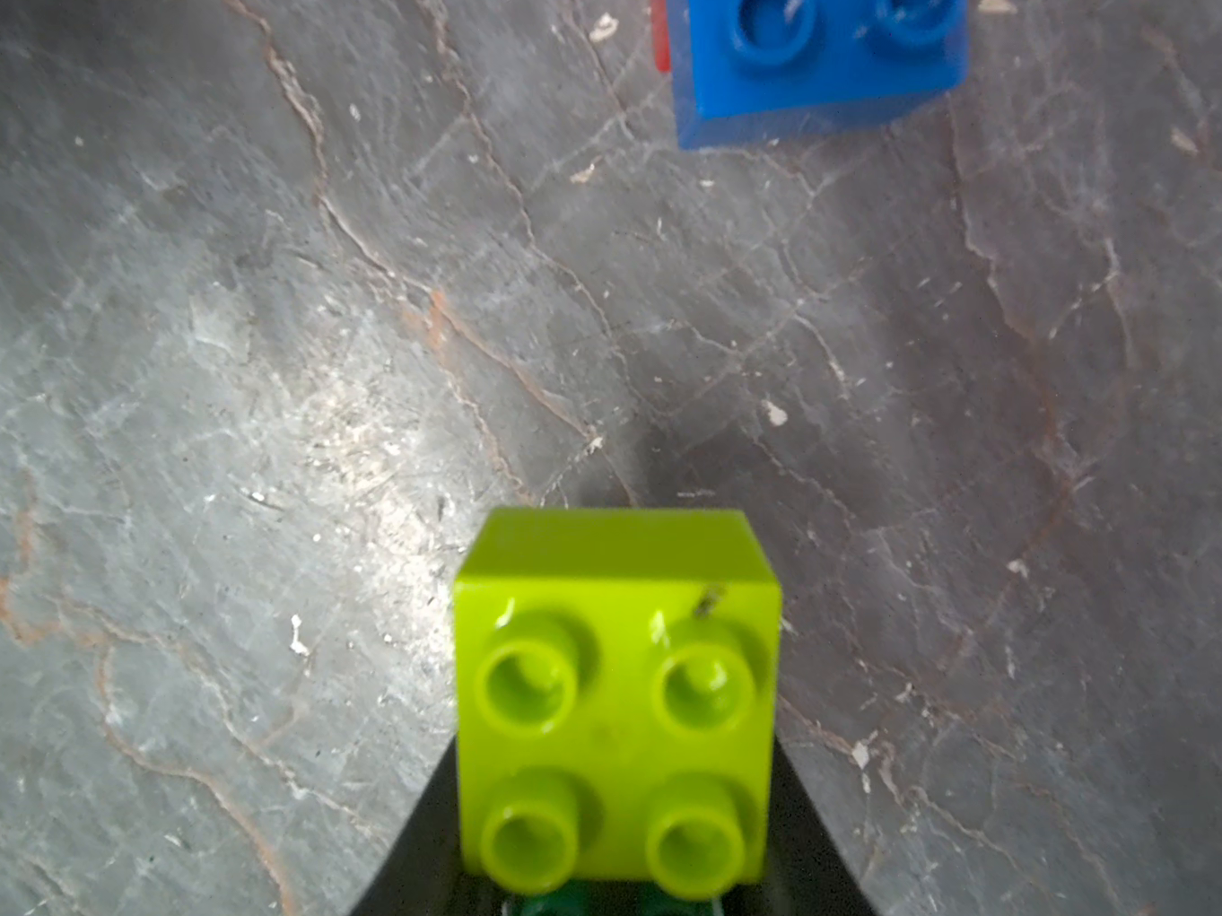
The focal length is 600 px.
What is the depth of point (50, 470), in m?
0.115
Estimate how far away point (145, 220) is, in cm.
10.8
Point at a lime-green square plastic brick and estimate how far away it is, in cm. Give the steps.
Pixel: (615, 611)
Opposite edges: (457, 703), (773, 706)
Span in the image = √((773 - 457)² + (706 - 703)²) = 316 px
Real span ≈ 3.4 cm
Distance = focal length × real span / span in the image = 600 × 3.4 / 316 = 6.5 cm
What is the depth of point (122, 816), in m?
0.127
